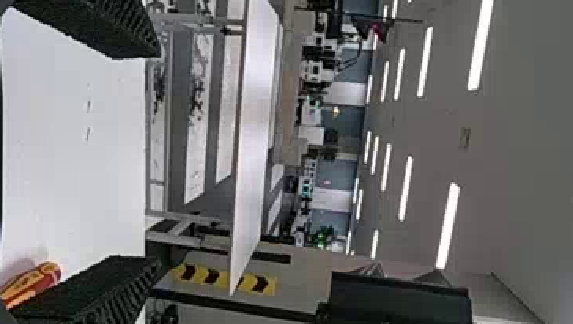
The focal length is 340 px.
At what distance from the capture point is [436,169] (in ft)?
16.453

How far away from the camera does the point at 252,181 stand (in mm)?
1540

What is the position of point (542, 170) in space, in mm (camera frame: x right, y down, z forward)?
(1955, 67, 2577)

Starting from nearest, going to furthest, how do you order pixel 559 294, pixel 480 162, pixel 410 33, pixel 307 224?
pixel 559 294 < pixel 480 162 < pixel 410 33 < pixel 307 224

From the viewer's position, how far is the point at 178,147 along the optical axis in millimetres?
2480

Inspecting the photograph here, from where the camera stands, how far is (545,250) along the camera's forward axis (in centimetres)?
243.7

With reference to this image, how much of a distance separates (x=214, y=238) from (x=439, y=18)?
5.255 metres

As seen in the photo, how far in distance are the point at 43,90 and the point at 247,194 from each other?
1128 millimetres

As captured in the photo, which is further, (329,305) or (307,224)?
(307,224)

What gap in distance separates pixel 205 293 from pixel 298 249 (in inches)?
36.15

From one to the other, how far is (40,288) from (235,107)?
3469 mm

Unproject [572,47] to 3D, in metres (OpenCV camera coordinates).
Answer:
(2.040, -0.816, 2.393)

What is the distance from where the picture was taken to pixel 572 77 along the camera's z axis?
2.357m

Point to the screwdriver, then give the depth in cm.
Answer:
(30, 282), 35.5 cm

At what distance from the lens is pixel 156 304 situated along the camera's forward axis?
8.016ft

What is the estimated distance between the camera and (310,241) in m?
11.739

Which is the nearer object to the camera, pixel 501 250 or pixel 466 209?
pixel 501 250

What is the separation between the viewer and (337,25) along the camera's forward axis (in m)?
9.767
